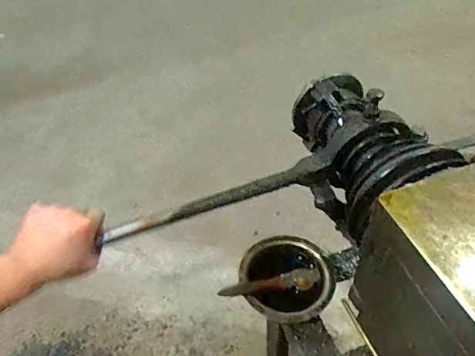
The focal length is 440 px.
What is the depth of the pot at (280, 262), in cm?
63.4
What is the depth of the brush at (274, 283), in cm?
61.5
